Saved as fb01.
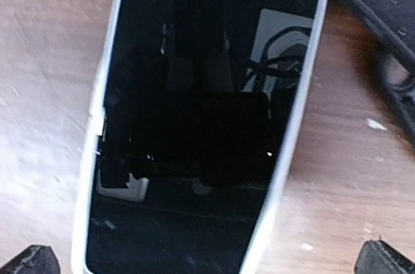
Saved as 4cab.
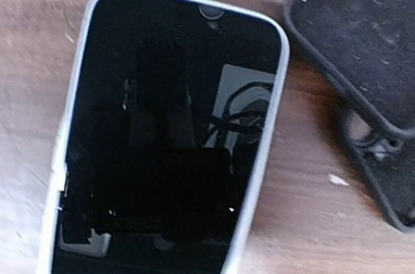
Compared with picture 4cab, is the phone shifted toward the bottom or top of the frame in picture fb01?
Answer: top
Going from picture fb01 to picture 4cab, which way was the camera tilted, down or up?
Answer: up
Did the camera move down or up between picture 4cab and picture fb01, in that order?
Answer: down
